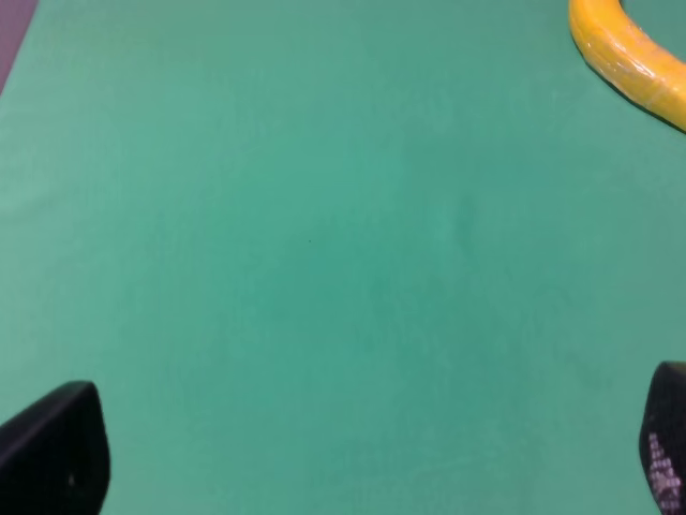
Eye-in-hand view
[request] What's the 3D distance the spot at <319, 188> to the spot at <504, 260>? Answer in inches.
[reply] approximately 4.8 in
[request] Distance from camera: which is greater, the spot at <349, 112> or the spot at <414, 320>?
[reply] the spot at <349, 112>
[request] Does the spot at <122, 437> appear deeper in the image than the spot at <504, 260>?
[reply] no
[request] Please report the distance between the lens and the spot at <203, 381>. Answer in inches.
[reply] approximately 13.8 in
[request] Estimate, in the real 3D scene, the distance from the spot at <122, 437> to the spot at <349, 112>. Answer in inches.
[reply] approximately 9.9 in
[request] Where along the depth axis is the spot at <234, 312>, counting from the camera? Answer in inches.
[reply] approximately 14.7 in
[request] Along the viewing direction, how far away is the spot at <319, 188>? Answer in inches.
[reply] approximately 16.4 in
